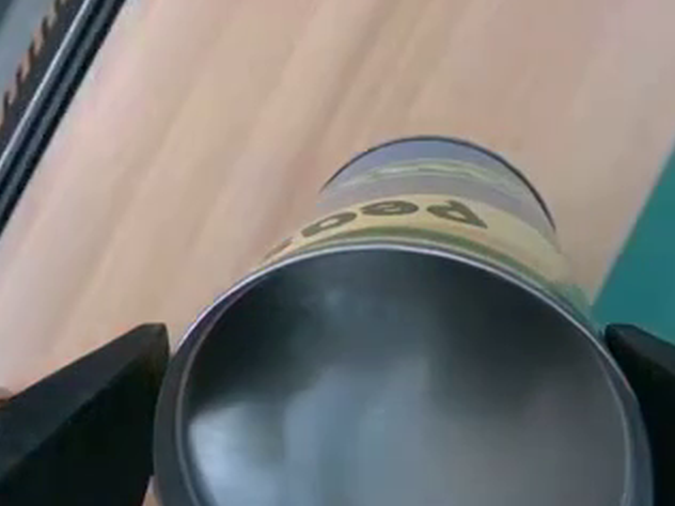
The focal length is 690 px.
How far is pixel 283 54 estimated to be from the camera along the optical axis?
23.3cm

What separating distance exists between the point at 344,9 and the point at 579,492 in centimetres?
17.6

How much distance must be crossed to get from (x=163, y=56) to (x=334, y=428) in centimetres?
18.4

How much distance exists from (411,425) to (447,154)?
0.191 feet

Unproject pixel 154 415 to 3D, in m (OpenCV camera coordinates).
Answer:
(-0.026, 0.023, 0.096)

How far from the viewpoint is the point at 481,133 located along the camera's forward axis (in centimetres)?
20.9

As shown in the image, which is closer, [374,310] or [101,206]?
[374,310]

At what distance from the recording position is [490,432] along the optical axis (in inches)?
3.99

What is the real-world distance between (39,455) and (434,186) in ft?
0.236

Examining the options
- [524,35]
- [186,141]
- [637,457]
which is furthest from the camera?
[186,141]

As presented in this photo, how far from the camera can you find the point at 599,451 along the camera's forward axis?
0.096 meters

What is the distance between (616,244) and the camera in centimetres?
19.3

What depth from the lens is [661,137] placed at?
0.193 meters

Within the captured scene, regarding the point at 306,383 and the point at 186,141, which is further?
the point at 186,141

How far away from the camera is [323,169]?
22.2 centimetres

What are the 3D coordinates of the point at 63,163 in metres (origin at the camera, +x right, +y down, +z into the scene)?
(-0.102, -0.033, 0.253)

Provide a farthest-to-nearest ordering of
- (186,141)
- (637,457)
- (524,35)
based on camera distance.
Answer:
1. (186,141)
2. (524,35)
3. (637,457)

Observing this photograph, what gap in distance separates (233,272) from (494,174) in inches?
4.53

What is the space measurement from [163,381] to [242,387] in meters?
0.012

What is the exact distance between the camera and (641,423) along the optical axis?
3.54 inches

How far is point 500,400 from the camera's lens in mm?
100

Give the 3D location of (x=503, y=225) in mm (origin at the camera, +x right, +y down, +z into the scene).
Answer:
(24, -4, 101)
